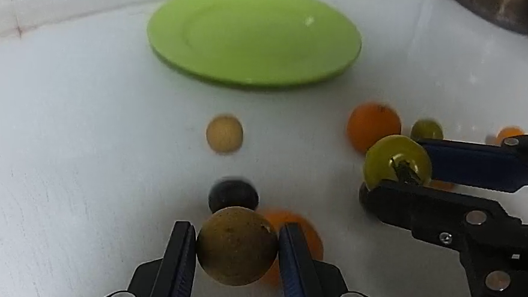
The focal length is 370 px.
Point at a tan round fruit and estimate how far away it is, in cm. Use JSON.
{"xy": [235, 241], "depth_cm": 11.0}
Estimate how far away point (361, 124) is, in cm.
24.4
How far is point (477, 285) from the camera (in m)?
0.08
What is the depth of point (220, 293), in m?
0.18
